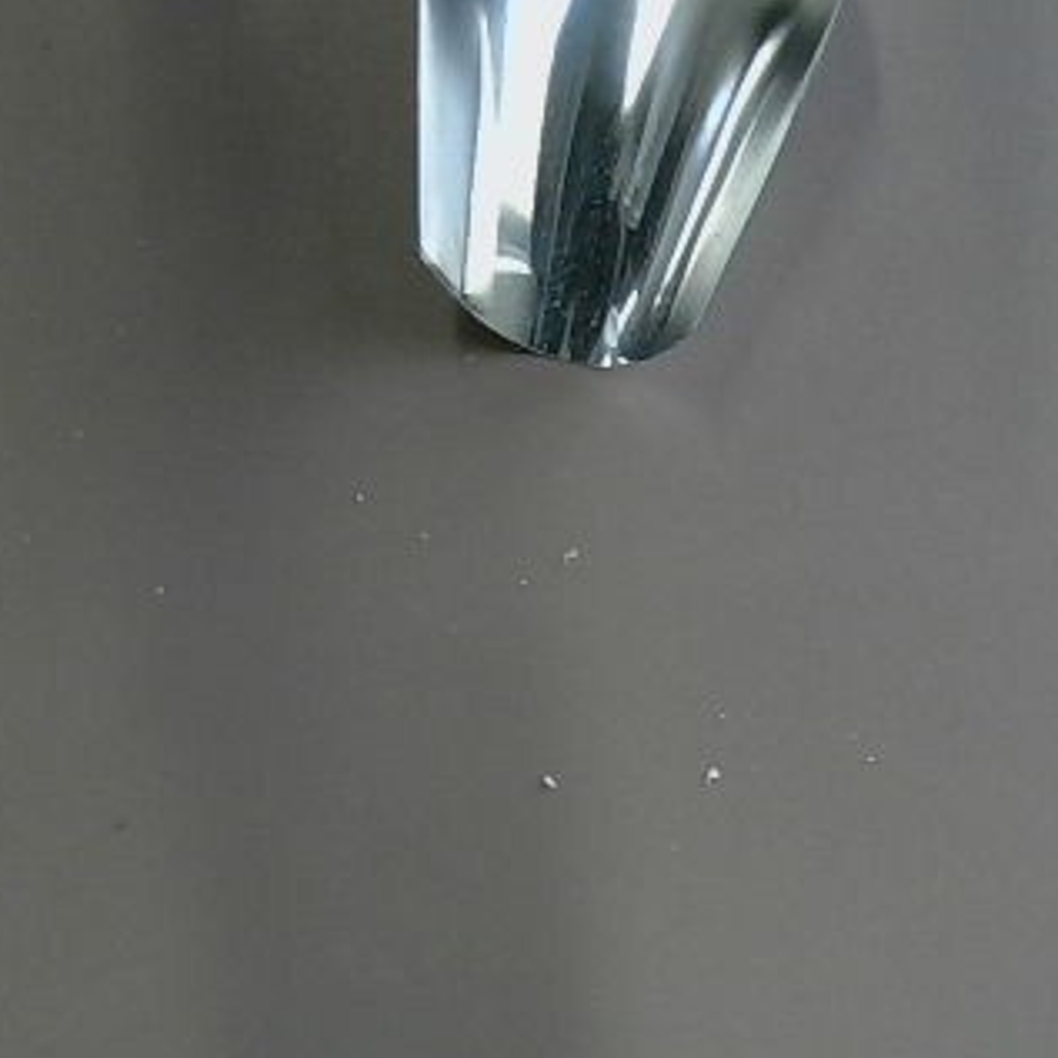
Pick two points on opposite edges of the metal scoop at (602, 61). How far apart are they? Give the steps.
Real size ≈ 9.1 cm
Edges: (418, 61), (816, 61)
Size in the image = 816 - 418 = 398 px
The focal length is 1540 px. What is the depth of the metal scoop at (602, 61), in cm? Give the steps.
Distance = focal length * real size / size in the image = 1540 * 9.1 / 398 = 35.2 cm
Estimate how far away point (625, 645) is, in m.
0.376
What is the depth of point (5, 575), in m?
0.383
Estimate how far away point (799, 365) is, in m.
0.376
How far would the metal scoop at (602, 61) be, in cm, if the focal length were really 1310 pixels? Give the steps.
Distance = focal length * real size / size in the image = 1310 * 9.1 / 398 = 30.0 cm
